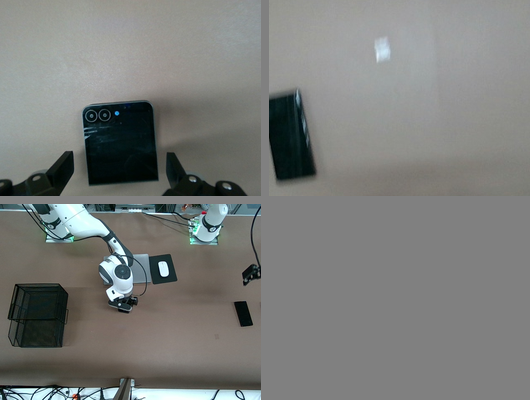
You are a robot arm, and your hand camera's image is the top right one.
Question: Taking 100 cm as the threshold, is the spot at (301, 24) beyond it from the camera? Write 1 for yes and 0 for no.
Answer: 0

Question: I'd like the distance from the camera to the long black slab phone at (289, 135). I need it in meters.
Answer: ~0.568 m

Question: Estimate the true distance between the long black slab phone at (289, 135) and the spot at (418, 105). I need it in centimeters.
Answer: ~23.4 cm

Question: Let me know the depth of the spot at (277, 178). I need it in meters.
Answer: ~0.570 m

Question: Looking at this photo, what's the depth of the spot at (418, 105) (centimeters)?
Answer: ~56.8 cm

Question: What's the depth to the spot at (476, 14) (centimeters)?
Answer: ~56.5 cm

